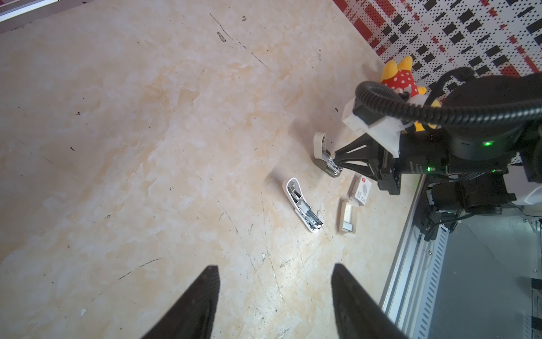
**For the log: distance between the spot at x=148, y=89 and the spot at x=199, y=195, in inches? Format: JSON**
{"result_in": 7.0}

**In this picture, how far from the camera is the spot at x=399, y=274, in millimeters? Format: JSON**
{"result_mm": 407}

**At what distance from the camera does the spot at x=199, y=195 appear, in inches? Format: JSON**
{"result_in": 11.6}

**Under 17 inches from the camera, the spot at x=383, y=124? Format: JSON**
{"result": true}

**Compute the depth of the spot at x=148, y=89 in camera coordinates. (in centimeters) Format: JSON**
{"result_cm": 30.4}

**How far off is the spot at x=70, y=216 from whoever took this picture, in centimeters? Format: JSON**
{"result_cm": 23.5}

